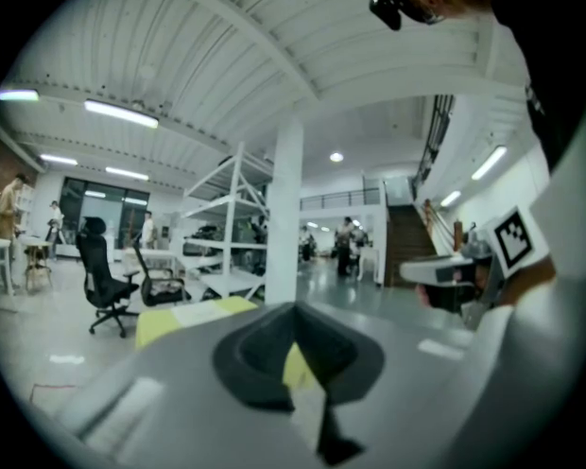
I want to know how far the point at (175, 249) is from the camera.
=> Approximately 4.24 metres
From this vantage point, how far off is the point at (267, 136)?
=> Approximately 2.24 metres
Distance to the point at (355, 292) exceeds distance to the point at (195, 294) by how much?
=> Approximately 0.39 metres
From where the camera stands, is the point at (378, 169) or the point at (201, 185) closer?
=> The point at (201, 185)
